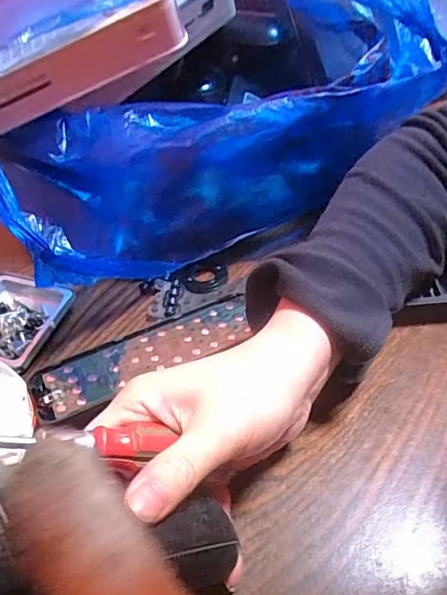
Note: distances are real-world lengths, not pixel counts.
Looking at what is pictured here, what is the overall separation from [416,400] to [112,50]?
28.5 cm

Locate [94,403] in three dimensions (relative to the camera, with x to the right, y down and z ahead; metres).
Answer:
(-0.073, 0.061, 0.264)

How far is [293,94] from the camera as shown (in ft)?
1.046

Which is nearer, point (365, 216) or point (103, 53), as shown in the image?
point (365, 216)

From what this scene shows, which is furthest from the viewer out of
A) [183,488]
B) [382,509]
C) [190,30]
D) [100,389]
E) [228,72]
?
[228,72]

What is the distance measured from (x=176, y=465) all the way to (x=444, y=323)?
215 millimetres

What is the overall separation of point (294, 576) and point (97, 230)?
271 mm

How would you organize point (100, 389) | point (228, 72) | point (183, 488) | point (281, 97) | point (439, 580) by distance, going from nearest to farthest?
1. point (183, 488)
2. point (439, 580)
3. point (100, 389)
4. point (281, 97)
5. point (228, 72)

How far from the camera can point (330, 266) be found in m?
0.242

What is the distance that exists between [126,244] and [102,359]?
109 millimetres

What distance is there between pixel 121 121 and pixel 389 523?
28.6 cm

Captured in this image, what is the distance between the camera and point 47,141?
0.351 meters

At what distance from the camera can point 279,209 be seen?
37.1 cm

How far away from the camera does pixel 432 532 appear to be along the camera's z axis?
0.208 metres

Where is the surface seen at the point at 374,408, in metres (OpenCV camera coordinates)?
(0.084, 0.063, 0.263)

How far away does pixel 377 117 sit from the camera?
0.346m

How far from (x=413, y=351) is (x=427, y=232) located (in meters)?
0.071

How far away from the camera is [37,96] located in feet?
1.097

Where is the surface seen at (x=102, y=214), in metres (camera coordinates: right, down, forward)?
(-0.089, -0.058, 0.362)

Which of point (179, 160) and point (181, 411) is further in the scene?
point (179, 160)

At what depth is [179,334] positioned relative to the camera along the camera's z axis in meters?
0.301

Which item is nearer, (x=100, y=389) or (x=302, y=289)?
(x=302, y=289)

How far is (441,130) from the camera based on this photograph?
0.303 metres
